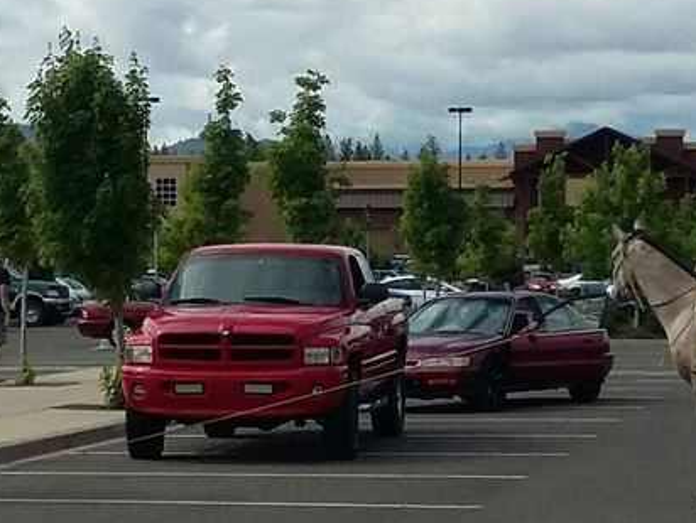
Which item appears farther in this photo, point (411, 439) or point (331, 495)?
point (411, 439)

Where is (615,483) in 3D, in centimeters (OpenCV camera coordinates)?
(226, 188, 1918)

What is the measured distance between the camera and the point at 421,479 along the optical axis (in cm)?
1972

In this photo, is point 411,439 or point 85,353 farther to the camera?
point 85,353

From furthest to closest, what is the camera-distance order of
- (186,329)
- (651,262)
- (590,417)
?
(590,417)
(186,329)
(651,262)

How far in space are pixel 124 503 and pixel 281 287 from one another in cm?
550

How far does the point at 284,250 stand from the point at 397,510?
21.3 feet

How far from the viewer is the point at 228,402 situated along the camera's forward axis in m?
20.8

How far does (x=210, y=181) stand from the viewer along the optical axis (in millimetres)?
48580

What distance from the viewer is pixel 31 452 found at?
2237cm

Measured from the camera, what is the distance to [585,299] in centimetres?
6140

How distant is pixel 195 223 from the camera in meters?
50.4

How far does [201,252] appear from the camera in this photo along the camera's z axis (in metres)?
23.3

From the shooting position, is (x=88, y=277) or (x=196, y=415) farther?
(x=88, y=277)

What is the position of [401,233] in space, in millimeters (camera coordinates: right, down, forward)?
(1727, -904, 73767)

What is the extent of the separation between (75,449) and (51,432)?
1.65ft

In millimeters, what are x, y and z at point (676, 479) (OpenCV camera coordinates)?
(2800, 1867, 19362)

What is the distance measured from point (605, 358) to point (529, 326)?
1.87 metres

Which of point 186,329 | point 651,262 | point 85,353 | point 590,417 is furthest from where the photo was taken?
point 85,353

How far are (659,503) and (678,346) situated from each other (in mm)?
1211

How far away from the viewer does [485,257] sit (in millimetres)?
71293

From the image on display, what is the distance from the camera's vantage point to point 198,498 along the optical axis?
59.0 feet

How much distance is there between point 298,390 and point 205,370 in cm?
89
